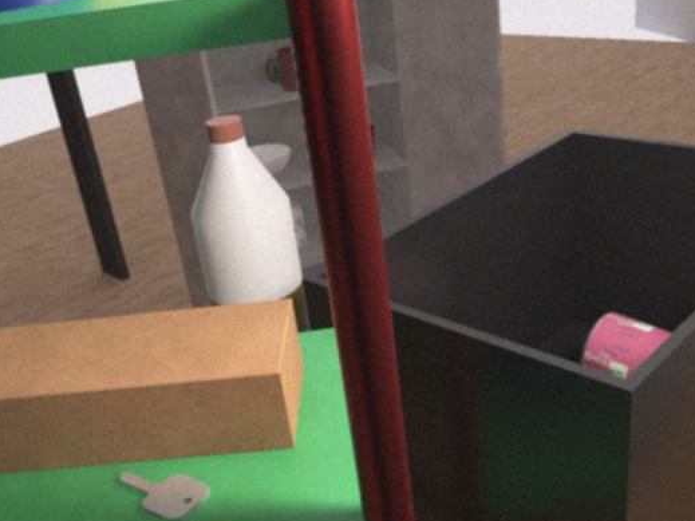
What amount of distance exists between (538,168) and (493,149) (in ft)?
4.21

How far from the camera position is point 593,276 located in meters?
0.89

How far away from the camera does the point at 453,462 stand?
57.3 cm

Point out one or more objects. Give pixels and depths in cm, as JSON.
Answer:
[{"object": "key", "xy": [169, 496], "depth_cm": 37.8}, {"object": "box", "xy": [126, 390], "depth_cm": 38.9}]

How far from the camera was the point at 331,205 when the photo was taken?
0.28 meters

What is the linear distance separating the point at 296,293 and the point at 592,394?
34.1 centimetres

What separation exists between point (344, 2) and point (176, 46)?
0.180ft

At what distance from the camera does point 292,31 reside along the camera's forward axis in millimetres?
255

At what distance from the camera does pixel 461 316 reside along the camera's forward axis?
764mm

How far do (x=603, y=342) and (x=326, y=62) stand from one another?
538mm

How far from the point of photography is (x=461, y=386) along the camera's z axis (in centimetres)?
53.5

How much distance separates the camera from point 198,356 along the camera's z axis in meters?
0.40

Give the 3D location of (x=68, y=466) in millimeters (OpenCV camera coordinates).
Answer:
(-140, 104, 410)

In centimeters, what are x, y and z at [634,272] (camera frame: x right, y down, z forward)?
(29.5, 1.3, 85.0)

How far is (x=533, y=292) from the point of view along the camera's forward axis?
85.1 cm
